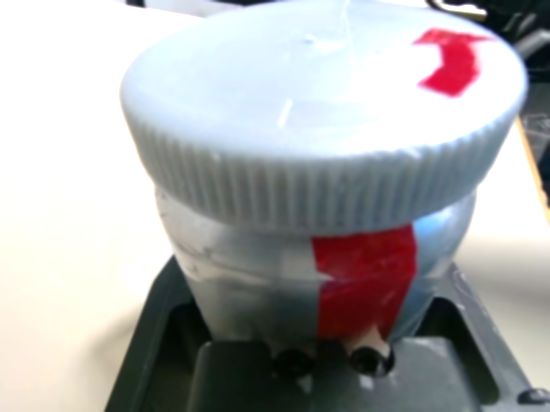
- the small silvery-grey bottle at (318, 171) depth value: 2 inches
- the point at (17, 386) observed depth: 7 inches
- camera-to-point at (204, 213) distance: 2 inches
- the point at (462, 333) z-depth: 3 inches
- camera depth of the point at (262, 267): 2 inches
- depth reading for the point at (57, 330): 8 inches
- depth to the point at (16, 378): 7 inches
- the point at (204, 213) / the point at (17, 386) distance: 8 inches
